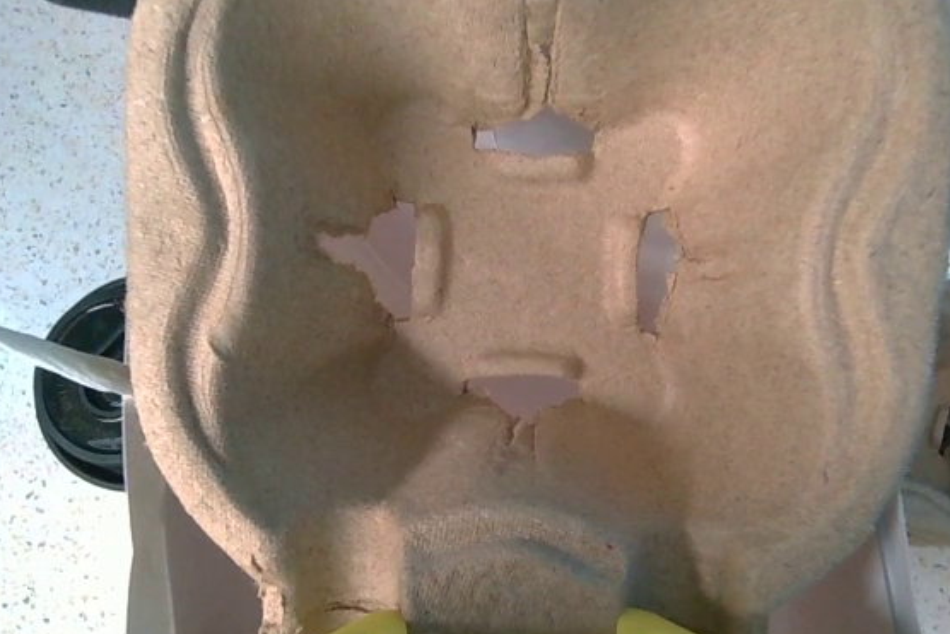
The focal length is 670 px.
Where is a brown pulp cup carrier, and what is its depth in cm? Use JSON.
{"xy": [535, 275], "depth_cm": 11.9}
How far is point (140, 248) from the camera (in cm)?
8.4
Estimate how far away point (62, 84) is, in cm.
42.3
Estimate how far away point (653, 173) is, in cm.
11.1
